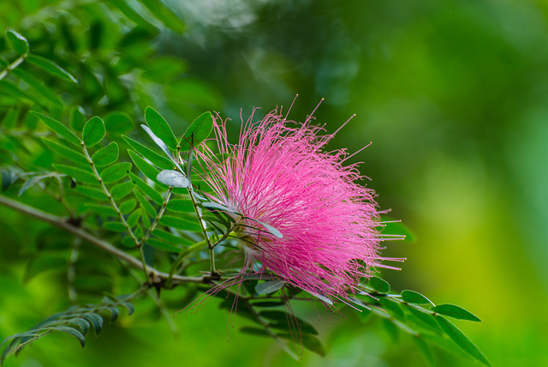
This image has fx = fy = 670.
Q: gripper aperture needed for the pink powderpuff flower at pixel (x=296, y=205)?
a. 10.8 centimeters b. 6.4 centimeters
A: b
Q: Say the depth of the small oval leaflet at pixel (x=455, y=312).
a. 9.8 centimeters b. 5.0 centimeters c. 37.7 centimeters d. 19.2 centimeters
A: d
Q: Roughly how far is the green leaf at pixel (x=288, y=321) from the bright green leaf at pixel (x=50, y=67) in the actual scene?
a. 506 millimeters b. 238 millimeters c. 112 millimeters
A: c
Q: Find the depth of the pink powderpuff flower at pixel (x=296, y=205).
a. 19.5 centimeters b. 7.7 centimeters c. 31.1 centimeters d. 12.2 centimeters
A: a
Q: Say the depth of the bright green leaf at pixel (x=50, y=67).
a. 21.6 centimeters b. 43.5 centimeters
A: a
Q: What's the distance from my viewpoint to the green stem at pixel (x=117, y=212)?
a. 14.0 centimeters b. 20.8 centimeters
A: b
